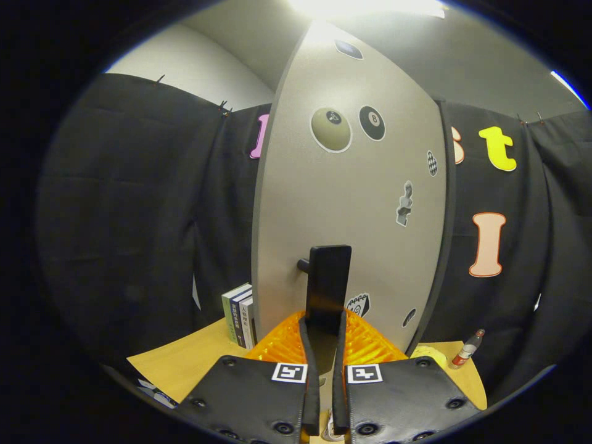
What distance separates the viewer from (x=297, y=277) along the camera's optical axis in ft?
0.48

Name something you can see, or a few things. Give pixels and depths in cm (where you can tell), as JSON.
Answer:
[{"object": "shoe cabinet door", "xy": [356, 197]}, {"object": "light wooden tabletop", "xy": [184, 364]}, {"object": "small bottle", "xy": [466, 350], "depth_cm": 36.8}]

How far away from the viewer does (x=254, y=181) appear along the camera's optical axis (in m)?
0.99

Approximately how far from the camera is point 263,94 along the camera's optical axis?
6.242ft

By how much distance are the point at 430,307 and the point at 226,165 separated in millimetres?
1172

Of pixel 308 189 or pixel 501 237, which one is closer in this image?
pixel 308 189

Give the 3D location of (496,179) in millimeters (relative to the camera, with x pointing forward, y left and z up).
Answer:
(524, -842, 235)

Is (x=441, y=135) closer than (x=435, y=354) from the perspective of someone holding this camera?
Yes

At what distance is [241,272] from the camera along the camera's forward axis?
0.98 m

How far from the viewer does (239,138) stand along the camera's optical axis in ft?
3.52

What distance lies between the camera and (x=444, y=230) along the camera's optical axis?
314 mm

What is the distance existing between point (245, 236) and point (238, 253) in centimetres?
10.8

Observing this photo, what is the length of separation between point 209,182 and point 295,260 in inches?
43.04

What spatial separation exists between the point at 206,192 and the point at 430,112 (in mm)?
1103

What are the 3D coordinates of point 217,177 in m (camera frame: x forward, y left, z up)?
(1.064, 0.453, 0.288)

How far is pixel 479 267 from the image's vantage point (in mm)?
553

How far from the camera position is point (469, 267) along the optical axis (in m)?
0.58

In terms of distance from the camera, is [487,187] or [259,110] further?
[259,110]
